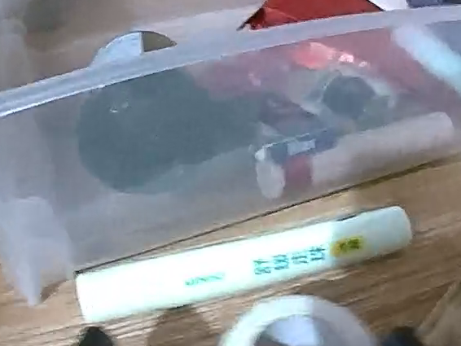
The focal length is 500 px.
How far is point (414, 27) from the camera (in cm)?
12.9
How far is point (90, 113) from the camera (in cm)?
10.8
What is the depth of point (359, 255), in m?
0.15
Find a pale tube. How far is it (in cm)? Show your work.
Pixel: (177, 279)
Opposite edges: (240, 240), (250, 289)
Size in the image = sqrt((250 - 240)^2 + (289 - 240)^2) = 50 px
True size ≈ 1.5 cm
Distance = focal length * true size / size in the image = 500 * 1.5 / 50 = 15.0 cm
